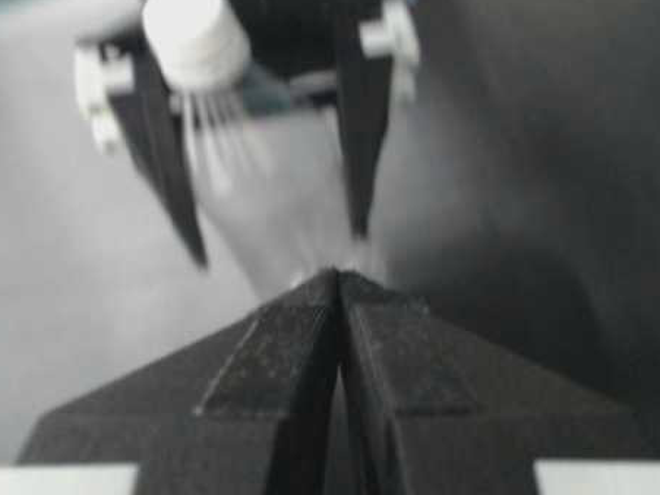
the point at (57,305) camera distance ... 51.1 cm
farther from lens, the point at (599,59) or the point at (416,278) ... The point at (599,59)
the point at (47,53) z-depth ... 67.6 cm
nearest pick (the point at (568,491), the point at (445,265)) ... The point at (568,491)
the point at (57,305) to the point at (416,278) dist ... 19.4 cm
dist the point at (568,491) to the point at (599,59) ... 50.0 cm
